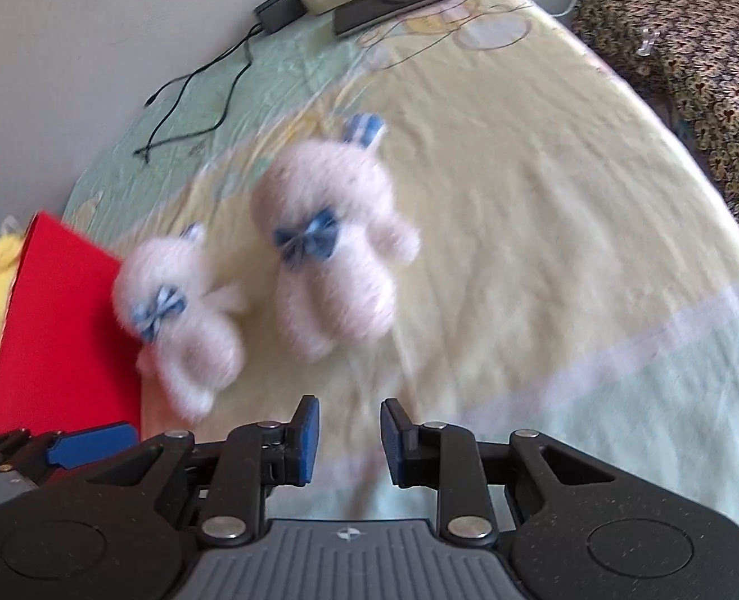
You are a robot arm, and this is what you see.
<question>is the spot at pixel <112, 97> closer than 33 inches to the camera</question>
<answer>Yes.</answer>
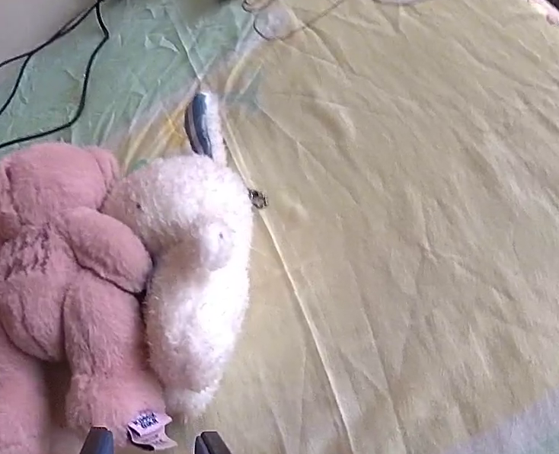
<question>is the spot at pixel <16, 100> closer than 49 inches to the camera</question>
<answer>Yes.</answer>
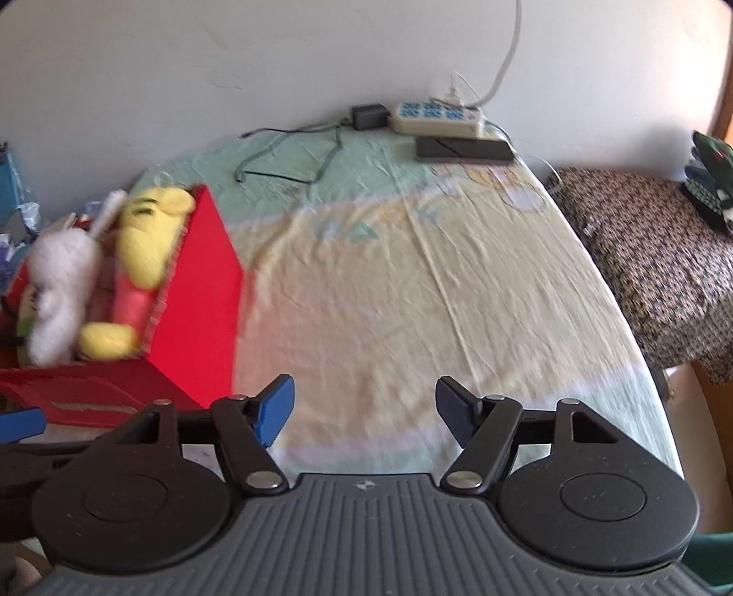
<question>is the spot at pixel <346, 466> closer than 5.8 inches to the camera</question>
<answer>No.</answer>
